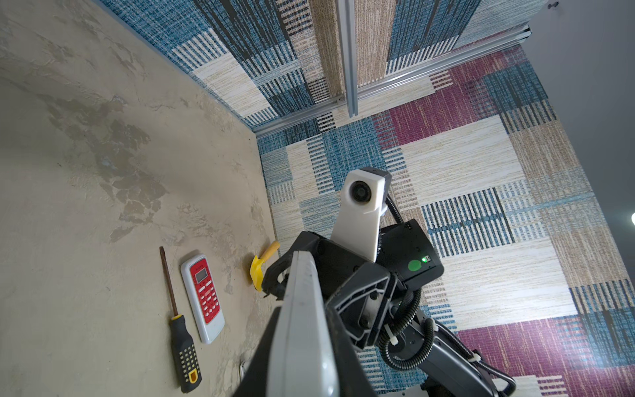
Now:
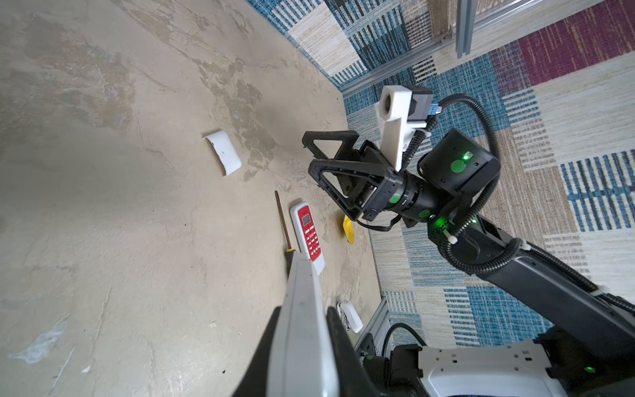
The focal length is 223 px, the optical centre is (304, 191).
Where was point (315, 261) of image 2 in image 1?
[211, 322]
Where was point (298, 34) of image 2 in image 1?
[204, 76]
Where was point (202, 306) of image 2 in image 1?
out of view
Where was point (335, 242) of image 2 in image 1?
[241, 291]
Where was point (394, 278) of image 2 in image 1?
hidden
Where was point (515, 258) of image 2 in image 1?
moved
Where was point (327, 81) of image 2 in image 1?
[238, 122]
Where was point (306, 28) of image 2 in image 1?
[213, 72]
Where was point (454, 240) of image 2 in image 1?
moved
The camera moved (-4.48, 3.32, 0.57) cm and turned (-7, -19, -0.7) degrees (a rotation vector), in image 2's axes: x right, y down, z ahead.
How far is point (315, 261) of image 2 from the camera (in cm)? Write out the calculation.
Same point in image 1: (211, 322)
Lens distortion: small, but non-square pixels can throw off triangulation
Depth by eye: about 42.5 cm
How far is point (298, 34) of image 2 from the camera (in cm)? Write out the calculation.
Same point in image 1: (204, 76)
Lens distortion: small, but non-square pixels can throw off triangulation
Depth by eye: about 59.2 cm
